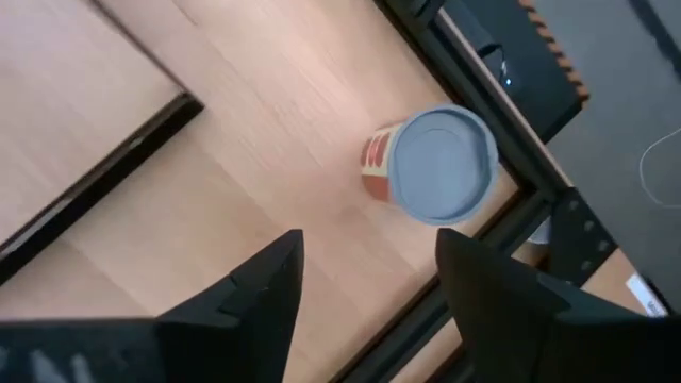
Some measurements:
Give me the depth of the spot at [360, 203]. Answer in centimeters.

23.2 cm

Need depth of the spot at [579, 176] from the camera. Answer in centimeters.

133.4 cm

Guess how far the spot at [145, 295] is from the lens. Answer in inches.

8.2 in

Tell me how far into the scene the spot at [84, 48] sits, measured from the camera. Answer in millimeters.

158 mm

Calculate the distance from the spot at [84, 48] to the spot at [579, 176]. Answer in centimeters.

158.0 cm

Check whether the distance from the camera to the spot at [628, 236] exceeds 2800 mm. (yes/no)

no

